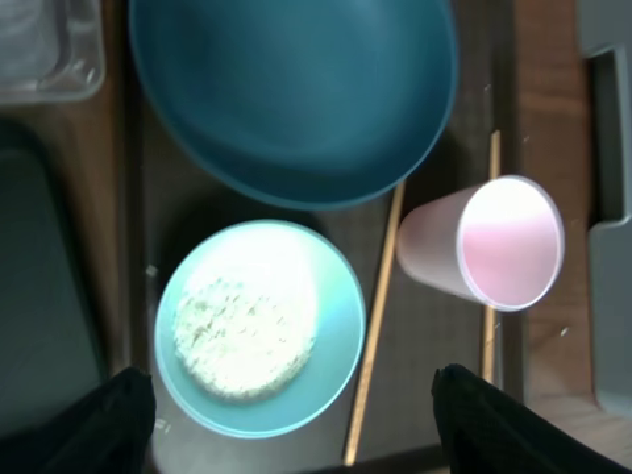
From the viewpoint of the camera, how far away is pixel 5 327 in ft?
0.749

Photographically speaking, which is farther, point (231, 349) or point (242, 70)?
point (242, 70)

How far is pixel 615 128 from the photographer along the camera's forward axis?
37.3 centimetres

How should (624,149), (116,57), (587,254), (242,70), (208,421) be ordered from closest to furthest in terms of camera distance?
(208,421), (116,57), (242,70), (624,149), (587,254)

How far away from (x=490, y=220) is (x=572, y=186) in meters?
0.150

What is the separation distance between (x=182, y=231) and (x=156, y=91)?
85 mm

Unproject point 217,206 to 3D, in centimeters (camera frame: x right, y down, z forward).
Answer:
(-6.4, -2.0, 27.4)

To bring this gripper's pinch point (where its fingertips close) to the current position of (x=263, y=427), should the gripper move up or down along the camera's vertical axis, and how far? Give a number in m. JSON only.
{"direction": "down", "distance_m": 0.075}

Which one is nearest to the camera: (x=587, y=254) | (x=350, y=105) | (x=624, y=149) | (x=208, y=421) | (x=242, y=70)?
(x=208, y=421)

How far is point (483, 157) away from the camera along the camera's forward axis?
1.160 ft

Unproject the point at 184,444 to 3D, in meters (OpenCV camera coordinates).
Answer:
(-0.083, 0.131, 0.264)

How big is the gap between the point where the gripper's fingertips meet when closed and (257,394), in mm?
184

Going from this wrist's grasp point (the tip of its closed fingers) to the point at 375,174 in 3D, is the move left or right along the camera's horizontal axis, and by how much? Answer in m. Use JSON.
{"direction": "right", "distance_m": 0.045}

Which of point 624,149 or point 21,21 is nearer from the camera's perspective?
point 21,21

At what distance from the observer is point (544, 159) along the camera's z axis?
14.94 inches

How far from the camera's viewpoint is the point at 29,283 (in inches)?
9.17

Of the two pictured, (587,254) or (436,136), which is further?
(587,254)

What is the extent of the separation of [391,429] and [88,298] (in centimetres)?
23.0

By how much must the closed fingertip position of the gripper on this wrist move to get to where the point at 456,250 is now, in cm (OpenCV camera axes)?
(8.4, -2.6, 14.7)

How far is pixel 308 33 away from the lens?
0.298m

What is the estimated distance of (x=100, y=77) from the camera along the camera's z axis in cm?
24.7

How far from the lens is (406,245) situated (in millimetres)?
310

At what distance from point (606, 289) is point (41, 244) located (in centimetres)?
43.5

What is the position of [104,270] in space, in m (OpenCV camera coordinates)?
(-0.127, 0.020, 0.248)

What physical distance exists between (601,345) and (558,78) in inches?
9.37

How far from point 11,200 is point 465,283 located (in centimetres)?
26.1

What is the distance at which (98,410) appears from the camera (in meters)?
0.069
